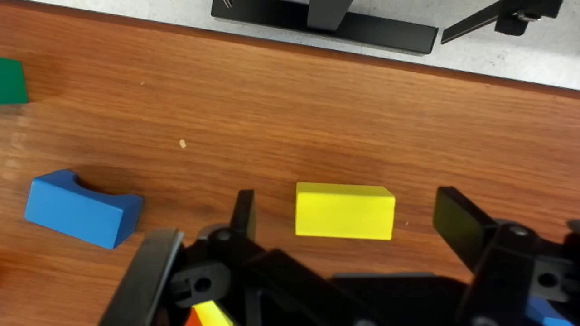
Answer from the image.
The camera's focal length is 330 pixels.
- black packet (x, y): not visible
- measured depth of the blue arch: 21.7 cm
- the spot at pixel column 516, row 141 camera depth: 22.7 cm
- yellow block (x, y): column 344, row 212
